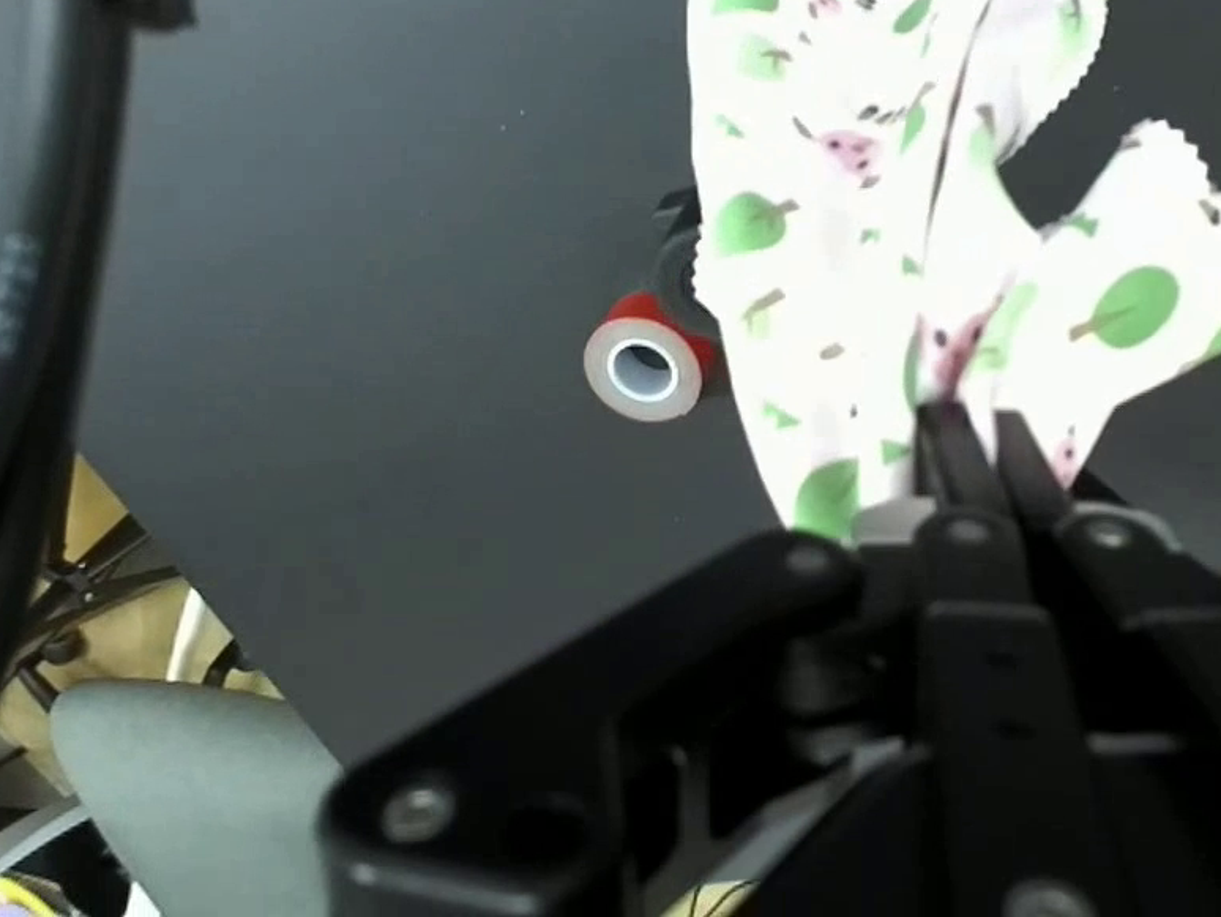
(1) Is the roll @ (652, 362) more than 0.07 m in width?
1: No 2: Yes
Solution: 1
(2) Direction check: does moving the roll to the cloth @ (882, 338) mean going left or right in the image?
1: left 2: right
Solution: 2
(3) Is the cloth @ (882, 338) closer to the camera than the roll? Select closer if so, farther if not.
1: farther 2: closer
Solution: 2
